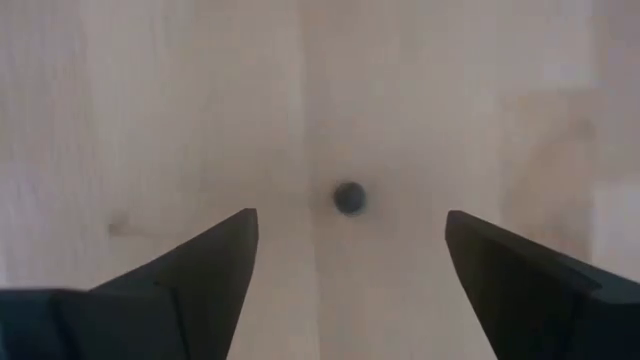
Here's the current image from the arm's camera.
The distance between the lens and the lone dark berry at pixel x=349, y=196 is 15 cm.
